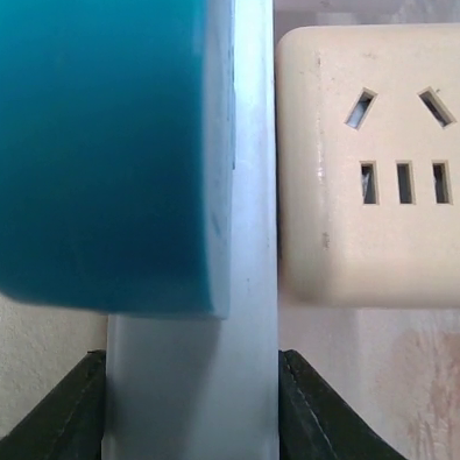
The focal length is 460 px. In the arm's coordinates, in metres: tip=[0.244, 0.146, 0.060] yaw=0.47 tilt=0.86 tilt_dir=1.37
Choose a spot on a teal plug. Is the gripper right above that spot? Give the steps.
Teal plug: at (82, 85)
Spot straight below the gripper: (193, 378)
Offset right in the image ≈ -0.044 m
Offset up in the image ≈ 0.036 m
Image right, in the arm's axes = (cos(yaw), sin(yaw)) = (cos(0.47), sin(0.47)) = (0.892, 0.453)
Image up, in the arm's axes = (-sin(yaw), cos(yaw)) = (-0.453, 0.892)
Move = offset right × image right + offset up × image up = -0.044 × (0.892, 0.453) + 0.036 × (-0.453, 0.892) = (-0.056, 0.012) m
Goal = tip + move = (0.244, 0.146) + (-0.056, 0.012) = (0.188, 0.158) m
Distance to move = √((-0.056)² + 0.012²) = 0.057 m
Lined up (within 0.02 m)? 0.057 ≥ 0.02, so no
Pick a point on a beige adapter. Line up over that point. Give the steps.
Beige adapter: at (420, 129)
Spot straight below the gripper: (193, 378)
Offset right in the image ≈ 0.024 m
Offset up in the image ≈ 0.048 m
Image right, in the arm's axes = (cos(yaw), sin(yaw)) = (cos(0.47), sin(0.47)) = (0.892, 0.453)
Image up, in the arm's axes = (-sin(yaw), cos(yaw)) = (-0.453, 0.892)
Move = offset right × image right + offset up × image up = 0.024 × (0.892, 0.453) + 0.048 × (-0.453, 0.892) = (0.000, 0.054) m
Goal = tip + move = (0.244, 0.146) + (0.000, 0.054) = (0.244, 0.200) m
Distance to move = √(0.000² + 0.054²) = 0.054 m
Lined up before moving (within 0.02 m)? 0.054 ≥ 0.02, so no
